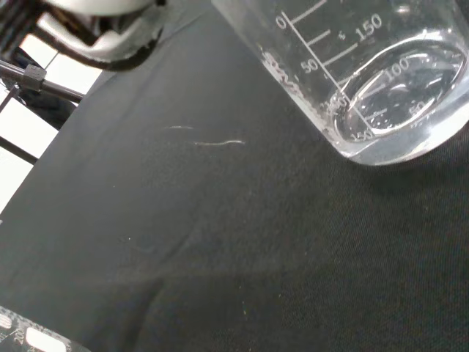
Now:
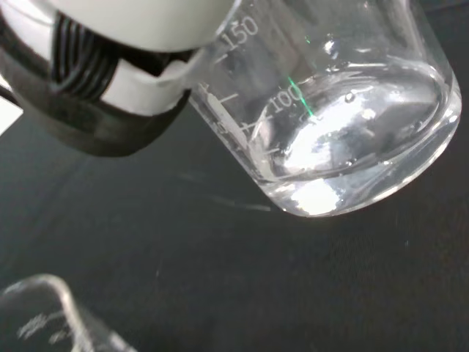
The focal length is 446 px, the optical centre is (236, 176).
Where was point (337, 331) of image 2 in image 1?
[278, 273]
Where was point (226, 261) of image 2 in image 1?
[189, 209]
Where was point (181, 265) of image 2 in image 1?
[150, 223]
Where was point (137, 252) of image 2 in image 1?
[120, 216]
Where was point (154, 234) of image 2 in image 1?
[138, 194]
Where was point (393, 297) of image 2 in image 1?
[350, 217]
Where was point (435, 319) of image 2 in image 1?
[400, 238]
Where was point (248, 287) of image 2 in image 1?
[202, 235]
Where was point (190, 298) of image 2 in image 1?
[150, 258]
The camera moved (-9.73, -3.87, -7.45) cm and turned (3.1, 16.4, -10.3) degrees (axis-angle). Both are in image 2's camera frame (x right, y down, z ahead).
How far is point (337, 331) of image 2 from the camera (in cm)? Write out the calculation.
In image 1: (278, 273)
Lens distortion: small
Without the rotation = (278, 273) rotated by (-3.1, -16.4, 10.3) degrees = (128, 295)
Parallax in x = 128 - 337 = -209 px
Pixels from centre = 128 - 236 = -108 px
Depth = (focal length * move right - pixels from centre * move ahead) / parallax = (446 * (-9.73) - (-108) * (-7.45)) / (-209) = (-4339.58 - 804.6) / (-209) = -5144.18 / (-209) = 24.6 cm
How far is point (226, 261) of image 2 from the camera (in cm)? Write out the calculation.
In image 1: (189, 209)
Lens distortion: small
Without the rotation = (189, 209) rotated by (-3.1, -16.4, 10.3) degrees = (44, 215)
Parallax in x = 44 - 226 = -182 px
Pixels from centre = 44 - 236 = -192 px
Depth = (focal length * move right - pixels from centre * move ahead) / parallax = (446 * (-9.73) - (-192) * (-7.45)) / (-182) = (-4339.58 - 1430.4) / (-182) = -5769.98 / (-182) = 31.7 cm
